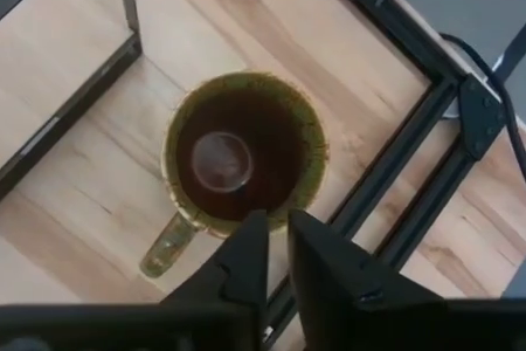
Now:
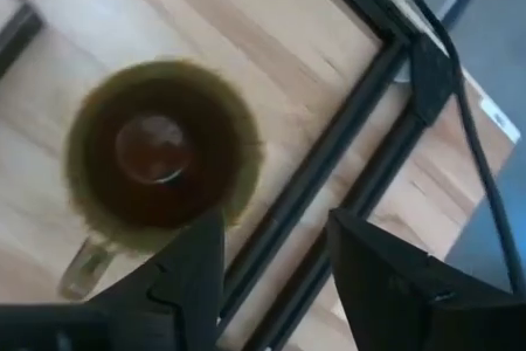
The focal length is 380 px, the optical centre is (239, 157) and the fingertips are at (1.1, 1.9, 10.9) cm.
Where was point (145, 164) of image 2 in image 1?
[215, 174]
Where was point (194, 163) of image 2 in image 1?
[256, 176]
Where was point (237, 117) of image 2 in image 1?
[308, 121]
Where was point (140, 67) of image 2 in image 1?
[227, 76]
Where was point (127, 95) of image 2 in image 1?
[213, 103]
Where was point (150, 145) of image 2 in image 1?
[220, 158]
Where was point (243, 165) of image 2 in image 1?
[311, 164]
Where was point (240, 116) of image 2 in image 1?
[310, 121]
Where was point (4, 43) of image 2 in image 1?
[112, 63]
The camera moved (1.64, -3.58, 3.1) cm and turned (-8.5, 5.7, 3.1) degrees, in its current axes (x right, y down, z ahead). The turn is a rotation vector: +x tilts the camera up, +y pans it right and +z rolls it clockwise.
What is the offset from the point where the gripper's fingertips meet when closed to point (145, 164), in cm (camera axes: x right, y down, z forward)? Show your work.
In image 1: (215, 174)
Lens distortion: small
Without the rotation = (215, 174) rotated by (8.5, -5.7, -3.1) degrees = (176, 120)
Disparity in y = 120 - 164 = -44 px
Pixels from centre = 120 - 157 = -37 px
Depth = (focal length * move down - pixels from centre * move ahead) / disparity = (380 * (-3.58) - (-37) * 3.1) / (-44) = (-1360.4 - (-114.7)) / (-44) = -1245.7 / (-44) = 28.3 cm
Right of the camera = (x - centre x) * depth / focal length = (145 - 239) * 28.3 / 380 = -7.0 cm
Down from the camera = (y - centre y) * depth / focal length = (164 - 157) * 28.3 / 380 = 0.5 cm
From the fingertips = (right, down, depth) - fingertips = (-7.0, 0.5, 28.3) - (1.1, 1.9, 10.9) = (-8.1, -1.4, 17.4) cm
Would the fingertips close on that exact spot? no
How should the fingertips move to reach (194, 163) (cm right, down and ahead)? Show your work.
In image 1: (256, 176)
Lens distortion: small
Without the rotation = (256, 176) rotated by (8.5, -5.7, -3.1) degrees = (218, 120)
Disparity in y = 120 - 163 = -43 px
Pixels from centre = 120 - 157 = -37 px
Depth = (focal length * move down - pixels from centre * move ahead) / disparity = (380 * (-3.58) - (-37) * 3.1) / (-43) = (-1360.4 - (-114.7)) / (-43) = -1245.7 / (-43) = 29.0 cm
Right of the camera = (x - centre x) * depth / focal length = (194 - 239) * 29.0 / 380 = -3.4 cm
Down from the camera = (y - centre y) * depth / focal length = (163 - 157) * 29.0 / 380 = 0.5 cm
From the fingertips = (right, down, depth) - fingertips = (-3.4, 0.5, 29.0) - (1.1, 1.9, 10.9) = (-4.5, -1.4, 18.1) cm
Would the fingertips close on that exact spot? no
